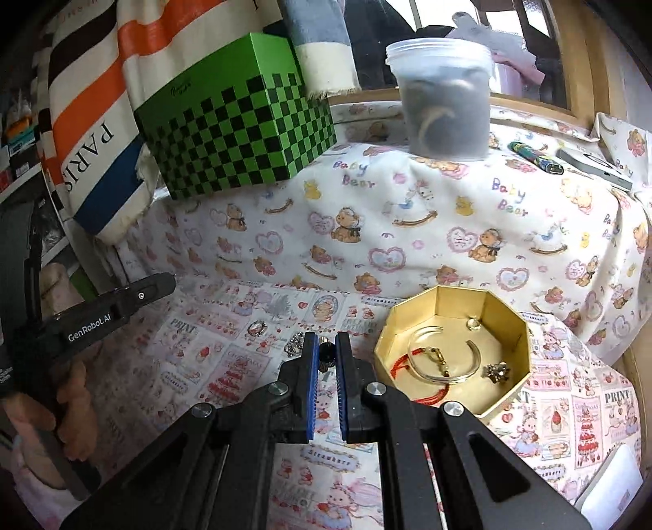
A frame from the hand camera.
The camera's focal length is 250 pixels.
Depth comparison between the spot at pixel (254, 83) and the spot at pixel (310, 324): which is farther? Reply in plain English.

Of the spot at pixel (254, 83) and the spot at pixel (310, 324), the more remote from the camera is the spot at pixel (310, 324).

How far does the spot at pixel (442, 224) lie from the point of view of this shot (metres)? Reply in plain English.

The distance from the camera to the spot at pixel (442, 224) comes out to 0.193 m.

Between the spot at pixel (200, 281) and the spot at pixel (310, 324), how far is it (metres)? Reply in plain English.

The distance separating the spot at pixel (310, 324) and the spot at pixel (200, 281) is roughly 0.214 m.

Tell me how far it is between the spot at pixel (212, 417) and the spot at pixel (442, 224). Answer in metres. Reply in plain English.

The straight-line distance between the spot at pixel (212, 417) and the spot at pixel (442, 224) is 0.207 m.

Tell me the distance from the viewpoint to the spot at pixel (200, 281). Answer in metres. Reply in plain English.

The range from the camera to the spot at pixel (200, 281) is 0.359 m.

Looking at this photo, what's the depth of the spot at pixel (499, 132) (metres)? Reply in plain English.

From the viewpoint of this photo, the spot at pixel (499, 132) is 0.194 m away.

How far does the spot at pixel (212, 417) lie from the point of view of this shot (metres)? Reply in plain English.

The camera sees the spot at pixel (212, 417) at a depth of 0.062 m.

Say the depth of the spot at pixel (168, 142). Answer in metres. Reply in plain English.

From the look of it, the spot at pixel (168, 142) is 0.197 m from the camera.

